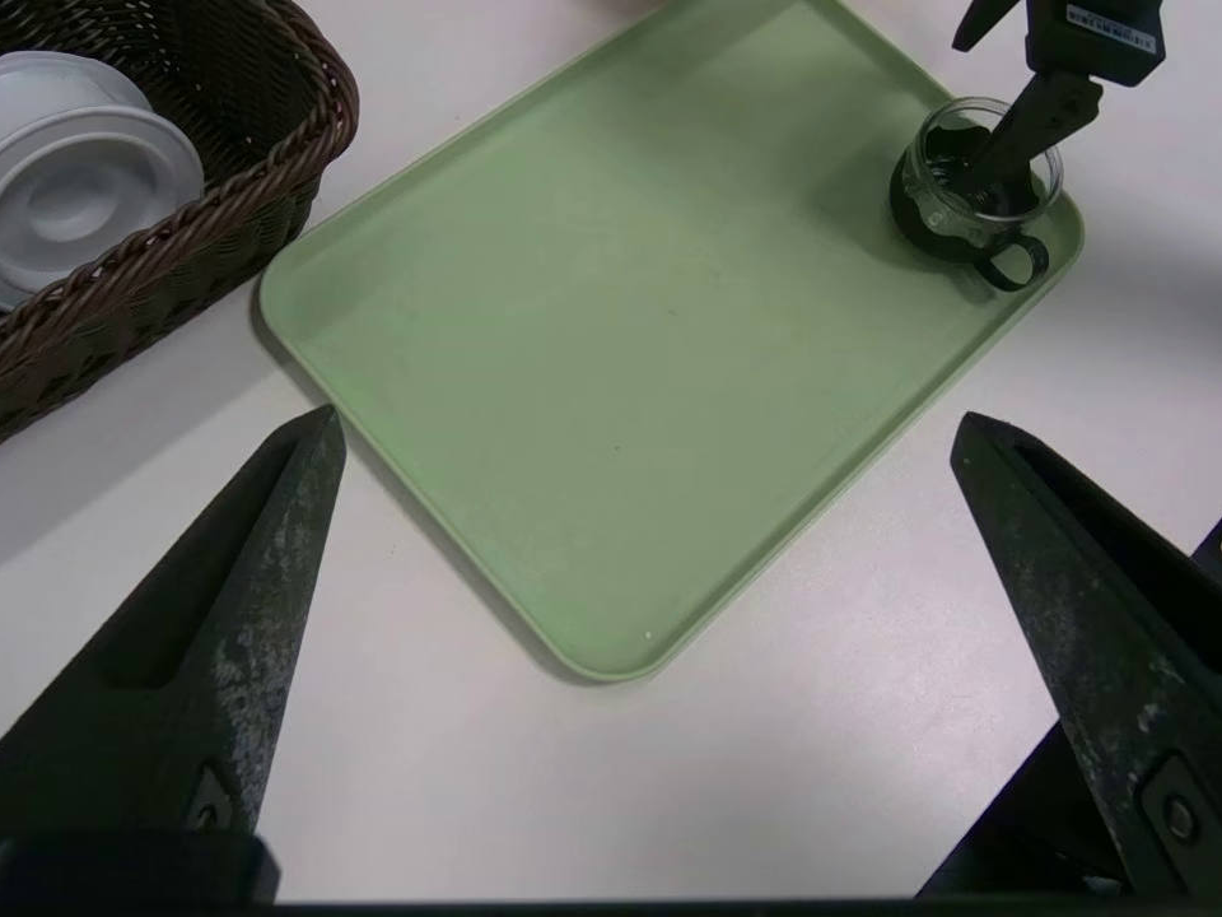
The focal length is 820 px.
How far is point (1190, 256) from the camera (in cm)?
46.1
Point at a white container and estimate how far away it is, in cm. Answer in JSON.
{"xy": [41, 167], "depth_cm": 30.4}
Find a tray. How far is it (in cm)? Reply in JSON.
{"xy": [623, 326], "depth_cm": 41.5}
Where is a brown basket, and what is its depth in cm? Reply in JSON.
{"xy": [245, 78], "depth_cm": 38.0}
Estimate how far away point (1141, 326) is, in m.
0.443
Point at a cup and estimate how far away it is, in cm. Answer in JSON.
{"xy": [962, 227], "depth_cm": 40.5}
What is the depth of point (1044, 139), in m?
0.355
